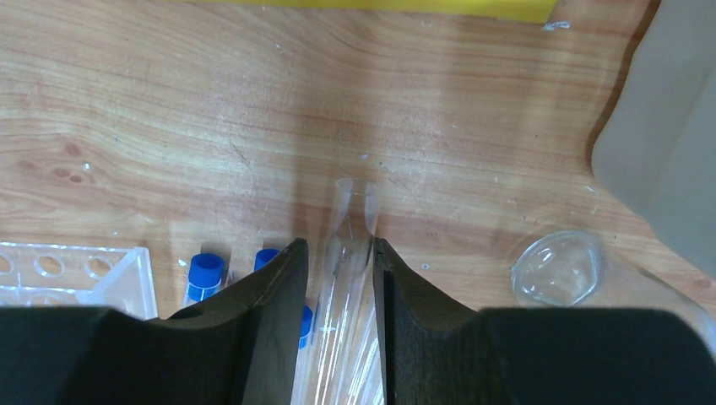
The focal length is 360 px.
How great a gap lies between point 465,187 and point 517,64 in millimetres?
48

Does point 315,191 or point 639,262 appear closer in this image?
point 315,191

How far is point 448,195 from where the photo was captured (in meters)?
0.15

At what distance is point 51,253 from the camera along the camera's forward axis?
14.7 cm

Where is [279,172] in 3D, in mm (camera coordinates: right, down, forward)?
(-29, -11, 140)

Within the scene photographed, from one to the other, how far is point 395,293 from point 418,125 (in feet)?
0.23

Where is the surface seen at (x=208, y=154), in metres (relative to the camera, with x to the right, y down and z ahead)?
(-0.055, -0.017, 0.136)

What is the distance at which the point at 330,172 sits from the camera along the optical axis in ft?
0.46

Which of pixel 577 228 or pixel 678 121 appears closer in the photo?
pixel 678 121

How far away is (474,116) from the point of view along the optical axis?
13.5 cm

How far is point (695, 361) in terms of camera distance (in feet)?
0.10

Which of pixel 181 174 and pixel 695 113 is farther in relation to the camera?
pixel 181 174

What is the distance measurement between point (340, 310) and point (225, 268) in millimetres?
54

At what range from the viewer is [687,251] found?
9.7cm

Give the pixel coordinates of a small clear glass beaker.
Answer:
(557,269)

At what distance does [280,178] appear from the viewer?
0.14m

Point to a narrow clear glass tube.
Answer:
(348,252)

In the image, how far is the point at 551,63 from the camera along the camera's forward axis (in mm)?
129
